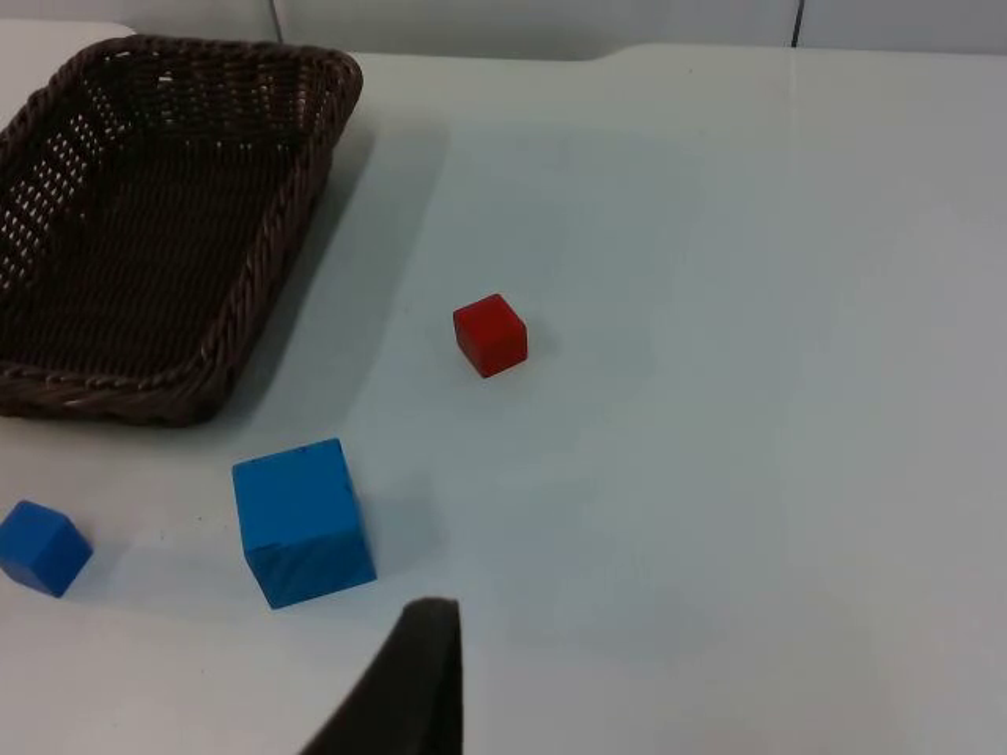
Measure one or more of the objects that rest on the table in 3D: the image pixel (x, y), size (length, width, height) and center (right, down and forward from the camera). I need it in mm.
- blue cube: [302, 537]; [49, 49, 50]; [-88, 68, 429] mm
- red cube: [490, 334]; [30, 30, 29]; [-7, -20, 516] mm

